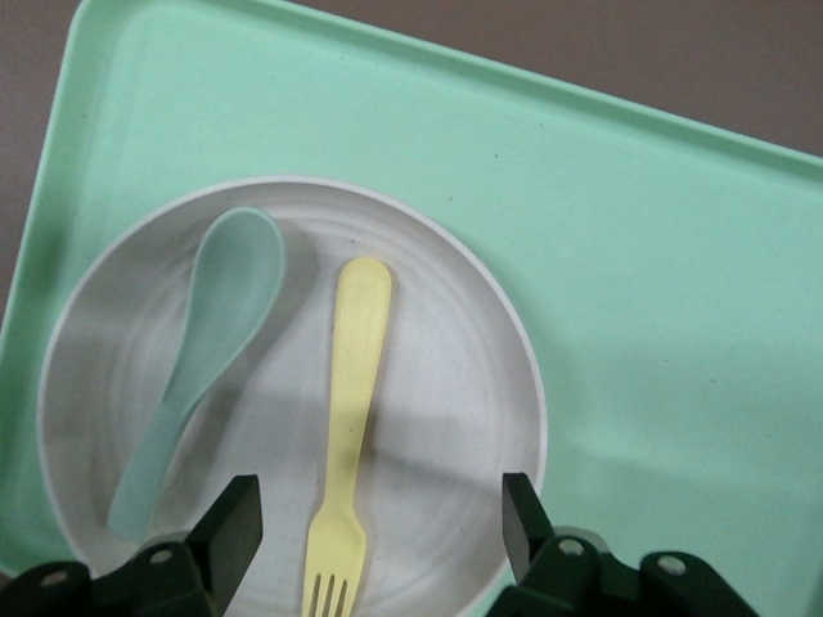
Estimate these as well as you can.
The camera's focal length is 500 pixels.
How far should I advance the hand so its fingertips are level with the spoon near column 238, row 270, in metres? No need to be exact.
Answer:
About 0.04 m
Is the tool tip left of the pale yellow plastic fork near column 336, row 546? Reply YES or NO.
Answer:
NO
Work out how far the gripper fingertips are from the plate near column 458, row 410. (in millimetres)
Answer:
About 59 mm
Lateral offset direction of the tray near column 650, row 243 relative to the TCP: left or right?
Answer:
Right
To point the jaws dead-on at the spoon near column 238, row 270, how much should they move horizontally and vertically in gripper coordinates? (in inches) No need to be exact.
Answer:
2 in left, then 3 in up
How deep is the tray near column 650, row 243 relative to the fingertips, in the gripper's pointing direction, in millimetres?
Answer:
About 53 mm
